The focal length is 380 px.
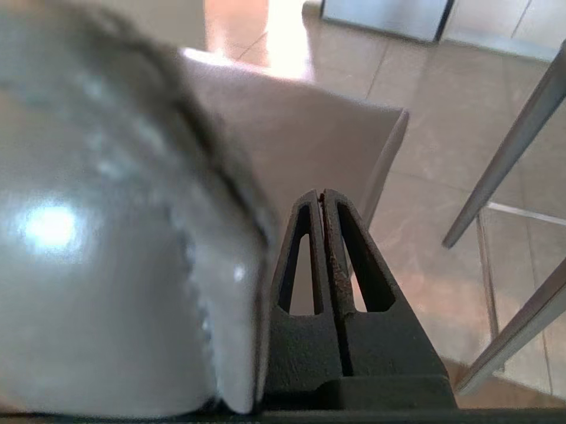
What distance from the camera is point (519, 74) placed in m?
1.95

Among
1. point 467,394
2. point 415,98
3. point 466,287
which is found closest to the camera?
point 467,394

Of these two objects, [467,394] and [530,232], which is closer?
[467,394]

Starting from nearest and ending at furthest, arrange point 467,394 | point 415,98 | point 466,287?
point 467,394, point 466,287, point 415,98

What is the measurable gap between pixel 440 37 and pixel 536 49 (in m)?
0.50

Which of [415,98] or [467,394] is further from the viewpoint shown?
[415,98]

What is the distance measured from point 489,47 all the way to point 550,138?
2.644 ft

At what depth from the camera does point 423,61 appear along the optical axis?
1.95 meters

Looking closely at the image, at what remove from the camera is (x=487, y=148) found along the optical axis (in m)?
1.45

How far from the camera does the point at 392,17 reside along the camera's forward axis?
2020mm

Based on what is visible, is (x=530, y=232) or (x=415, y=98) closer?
(x=530, y=232)

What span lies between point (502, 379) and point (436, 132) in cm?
97.5

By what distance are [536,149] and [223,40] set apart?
4.942ft

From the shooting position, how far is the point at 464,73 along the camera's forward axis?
6.201 ft

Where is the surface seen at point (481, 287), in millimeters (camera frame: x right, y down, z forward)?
(528, 202, 988)

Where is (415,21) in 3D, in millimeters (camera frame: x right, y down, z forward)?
(709, -1016, 1988)

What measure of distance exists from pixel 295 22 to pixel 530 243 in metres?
1.71

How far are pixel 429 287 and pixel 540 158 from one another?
855mm

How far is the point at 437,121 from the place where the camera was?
155.4 cm

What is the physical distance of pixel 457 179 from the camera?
4.259 feet

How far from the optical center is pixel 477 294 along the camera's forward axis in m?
0.97

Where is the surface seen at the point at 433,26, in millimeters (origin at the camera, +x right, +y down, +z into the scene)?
(796, -980, 1968)

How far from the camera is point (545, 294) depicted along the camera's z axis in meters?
0.55
